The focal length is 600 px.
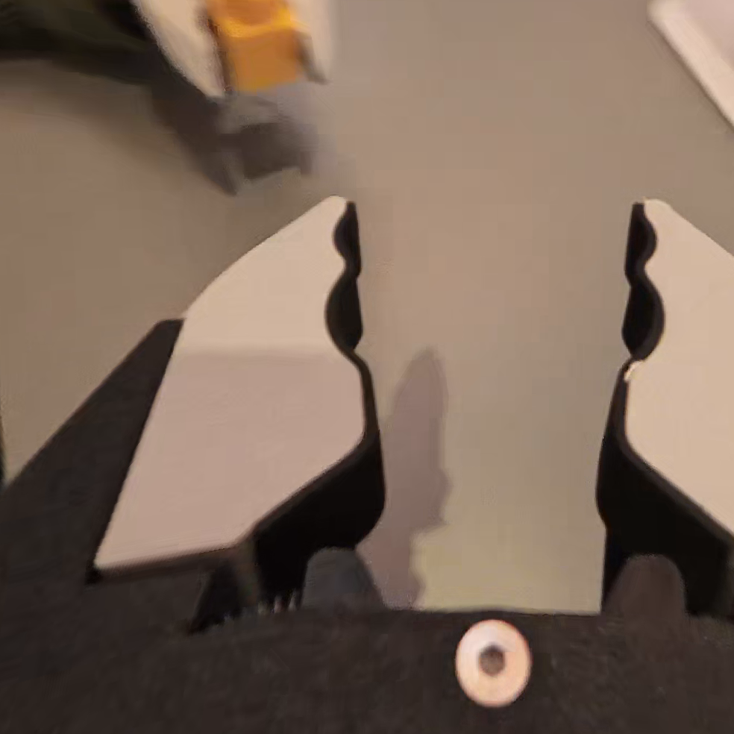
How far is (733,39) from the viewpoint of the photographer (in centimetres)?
43.0

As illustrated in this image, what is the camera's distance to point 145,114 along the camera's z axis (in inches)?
16.58

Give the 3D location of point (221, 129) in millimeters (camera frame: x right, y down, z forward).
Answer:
(-96, -164, 416)

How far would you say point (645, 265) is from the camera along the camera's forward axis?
94 millimetres

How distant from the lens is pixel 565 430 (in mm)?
350

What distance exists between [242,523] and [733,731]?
49 millimetres

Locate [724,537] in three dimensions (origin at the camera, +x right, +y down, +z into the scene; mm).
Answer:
(37, 18, 61)

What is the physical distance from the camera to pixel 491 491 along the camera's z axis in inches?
13.52

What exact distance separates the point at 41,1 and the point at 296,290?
1.233 ft

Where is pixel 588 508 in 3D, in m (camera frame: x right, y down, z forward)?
(0.126, 0.077, 0.338)

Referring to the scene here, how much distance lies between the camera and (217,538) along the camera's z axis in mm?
71

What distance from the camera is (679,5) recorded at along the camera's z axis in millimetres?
441

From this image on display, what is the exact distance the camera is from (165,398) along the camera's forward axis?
86 millimetres

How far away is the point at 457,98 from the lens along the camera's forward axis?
1.381ft
